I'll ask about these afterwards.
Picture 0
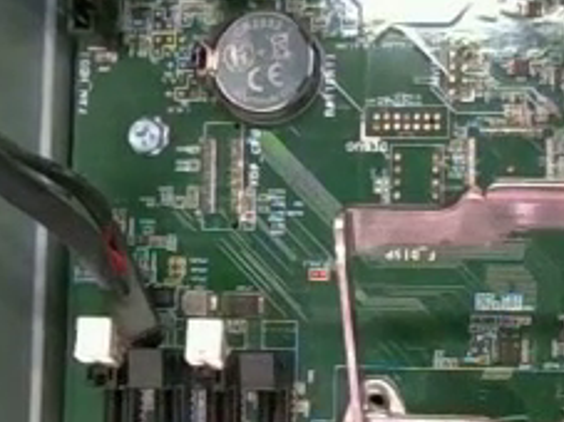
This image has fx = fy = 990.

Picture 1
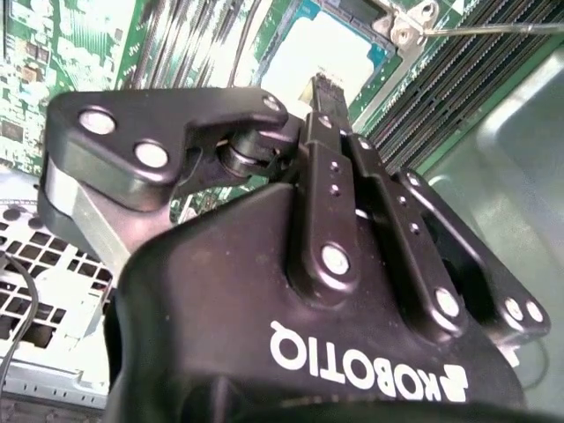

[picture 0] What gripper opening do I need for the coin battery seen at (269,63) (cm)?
2.2
